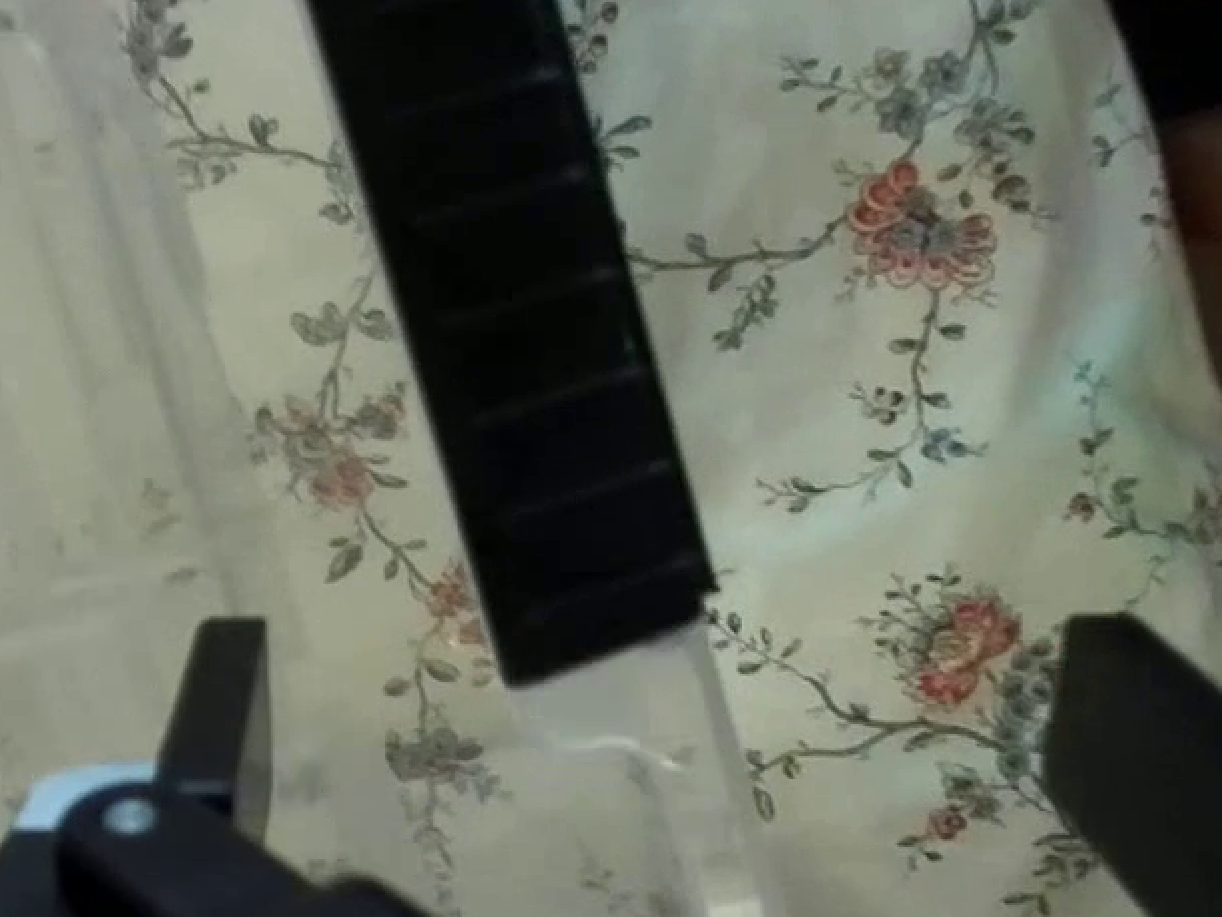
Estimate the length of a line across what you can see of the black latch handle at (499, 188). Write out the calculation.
Real size ≈ 2.7 cm
Edge pixels: (373, 225), (603, 158)
Size in the image = √((603 − 373)² + (225 − 158)²) = 240 px
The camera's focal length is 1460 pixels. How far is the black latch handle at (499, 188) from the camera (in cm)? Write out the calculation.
Depth = focal length × real size ÷ size in the image = 1460 × 2.7 ÷ 240 = 16.4 cm
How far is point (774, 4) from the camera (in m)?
0.405
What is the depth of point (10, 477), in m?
0.478
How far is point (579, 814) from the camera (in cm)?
45.6
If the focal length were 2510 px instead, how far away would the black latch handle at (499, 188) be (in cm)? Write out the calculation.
Depth = focal length × real size ÷ size in the image = 2510 × 2.7 ÷ 240 = 28.2 cm
